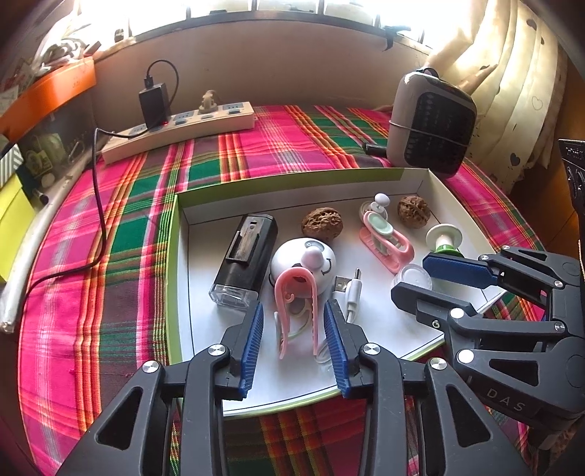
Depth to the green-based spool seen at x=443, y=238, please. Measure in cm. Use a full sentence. The distance from the camera to the green-based spool seen at x=443, y=238 is 15.2 cm.
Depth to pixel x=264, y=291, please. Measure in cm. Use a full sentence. The distance from the camera to pixel x=264, y=291 is 14.4 cm.
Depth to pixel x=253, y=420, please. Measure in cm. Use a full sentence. The distance from the camera to pixel x=253, y=420 is 9.7 cm.
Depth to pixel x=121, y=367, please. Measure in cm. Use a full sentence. The distance from the camera to pixel x=121, y=367 is 10.2 cm.
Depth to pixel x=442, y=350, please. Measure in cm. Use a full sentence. The distance from the camera to pixel x=442, y=350 is 12.2 cm.
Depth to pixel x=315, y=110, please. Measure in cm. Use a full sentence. The distance from the camera to pixel x=315, y=110 is 38.1 cm.
